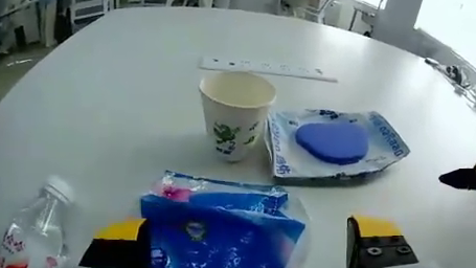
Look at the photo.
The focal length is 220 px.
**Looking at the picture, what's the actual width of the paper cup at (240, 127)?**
about 6.2 centimetres

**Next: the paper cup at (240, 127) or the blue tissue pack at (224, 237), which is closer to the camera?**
the blue tissue pack

